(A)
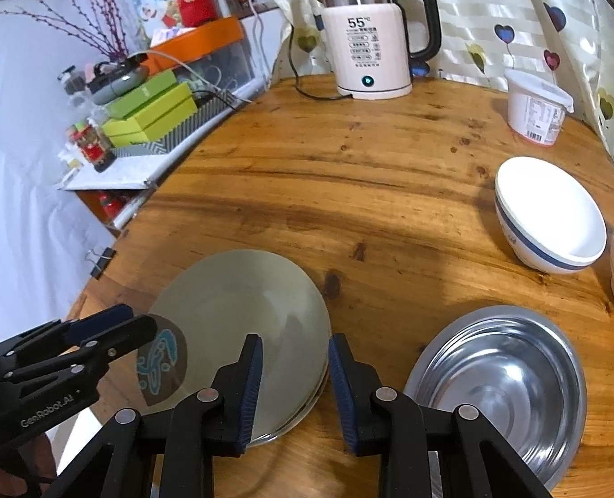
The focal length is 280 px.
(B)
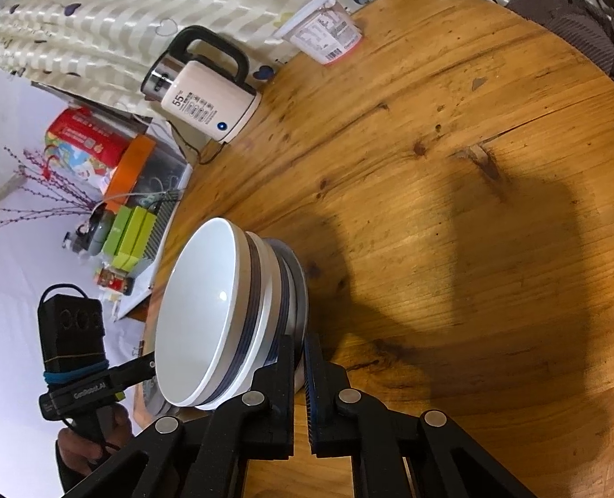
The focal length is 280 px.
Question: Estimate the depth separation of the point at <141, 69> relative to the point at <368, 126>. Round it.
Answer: 30 centimetres.

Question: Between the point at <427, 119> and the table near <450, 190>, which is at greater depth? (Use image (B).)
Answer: The point at <427, 119>.

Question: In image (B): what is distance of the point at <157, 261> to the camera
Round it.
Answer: 66 centimetres.

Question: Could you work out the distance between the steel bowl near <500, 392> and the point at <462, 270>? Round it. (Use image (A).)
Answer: 10 centimetres.

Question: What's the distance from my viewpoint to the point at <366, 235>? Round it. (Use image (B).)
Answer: 18 centimetres.

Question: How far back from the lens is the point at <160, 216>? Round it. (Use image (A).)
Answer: 34 centimetres.

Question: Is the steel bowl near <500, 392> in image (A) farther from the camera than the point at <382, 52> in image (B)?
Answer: No.

